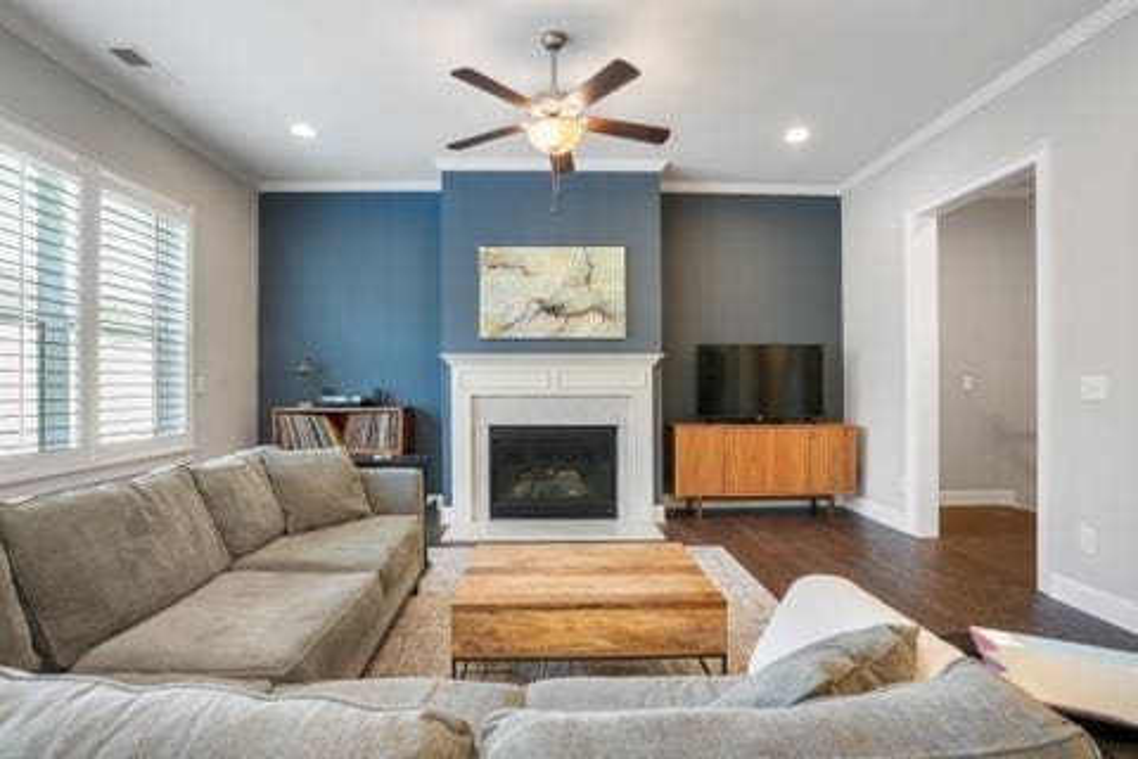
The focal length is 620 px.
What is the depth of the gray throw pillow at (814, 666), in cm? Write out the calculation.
Edge pixels: (712, 703), (918, 656)
Actual size ~ 32.1 cm
Size in the image = sqrt((918 - 712)**2 + (703 - 656)**2) = 211 px
Distance from the camera = focal length * actual size / size in the image = 620 * 32.1 / 211 = 94.3 cm
